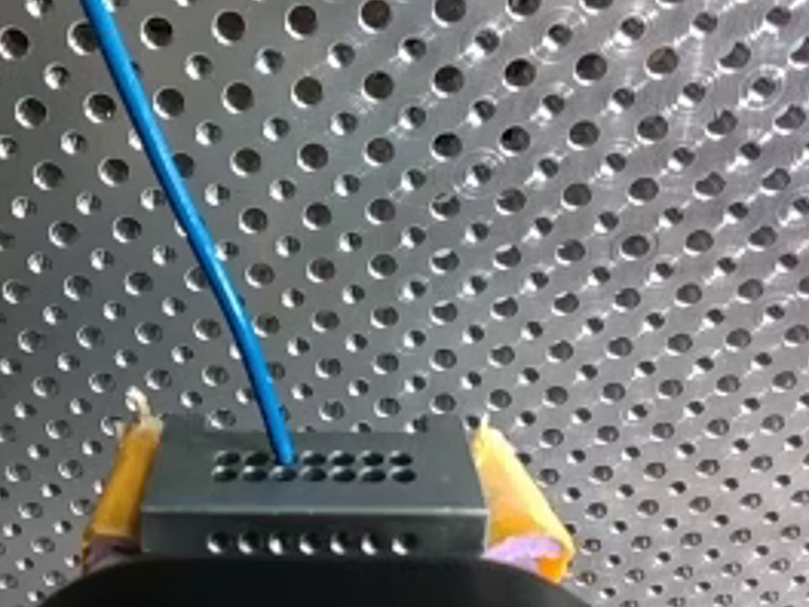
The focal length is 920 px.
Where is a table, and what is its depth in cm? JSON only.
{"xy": [645, 164], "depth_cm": 28.0}
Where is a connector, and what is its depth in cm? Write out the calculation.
Position in the image: (307, 470)
Edges: (145, 484), (479, 487)
Span in the image = √((479 − 145)² + (487 − 484)²) = 334 px
Real span ≈ 4.0 cm
Distance = focal length × real span / span in the image = 920 × 4.0 / 334 = 11.0 cm
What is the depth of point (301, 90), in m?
0.27
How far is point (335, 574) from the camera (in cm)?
8.6
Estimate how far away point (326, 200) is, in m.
0.29
